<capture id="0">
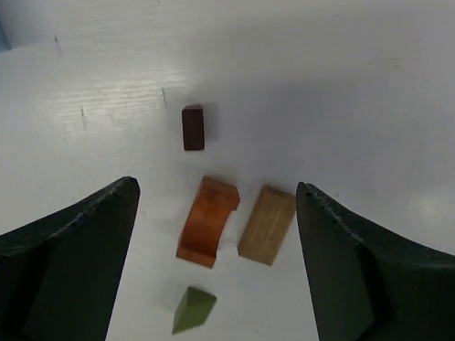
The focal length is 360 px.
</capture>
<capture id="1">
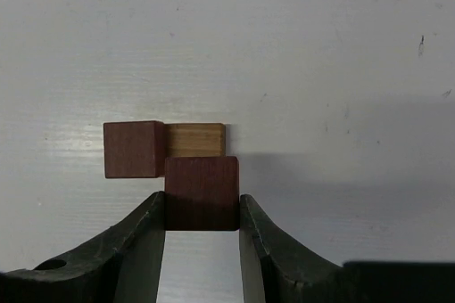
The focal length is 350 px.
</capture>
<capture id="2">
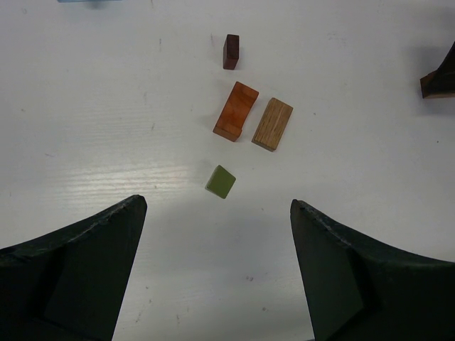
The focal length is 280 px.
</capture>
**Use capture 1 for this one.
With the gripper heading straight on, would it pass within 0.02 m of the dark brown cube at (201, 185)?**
Yes

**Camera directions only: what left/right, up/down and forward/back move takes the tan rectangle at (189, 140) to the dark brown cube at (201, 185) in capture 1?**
Right by 0.009 m, down by 0.021 m, back by 0.048 m

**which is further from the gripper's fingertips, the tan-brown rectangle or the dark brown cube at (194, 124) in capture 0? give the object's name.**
The tan-brown rectangle

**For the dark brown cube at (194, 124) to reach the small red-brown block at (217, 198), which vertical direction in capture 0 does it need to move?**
Down

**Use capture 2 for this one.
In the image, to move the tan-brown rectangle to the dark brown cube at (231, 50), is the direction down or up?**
Up

